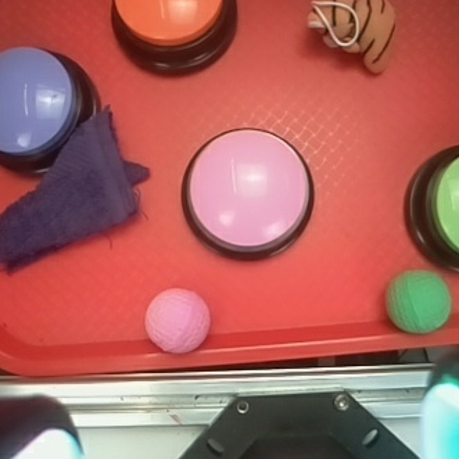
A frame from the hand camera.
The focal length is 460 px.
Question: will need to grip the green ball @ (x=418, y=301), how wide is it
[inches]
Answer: 1.6 inches

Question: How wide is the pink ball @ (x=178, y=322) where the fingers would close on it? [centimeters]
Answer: 4.1 centimeters

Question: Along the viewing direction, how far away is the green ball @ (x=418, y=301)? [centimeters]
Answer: 28.6 centimeters

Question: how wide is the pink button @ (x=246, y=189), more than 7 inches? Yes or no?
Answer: No

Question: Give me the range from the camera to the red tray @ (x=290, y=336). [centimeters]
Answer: 30.5 centimeters

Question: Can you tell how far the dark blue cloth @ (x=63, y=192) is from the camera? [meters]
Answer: 0.296 meters

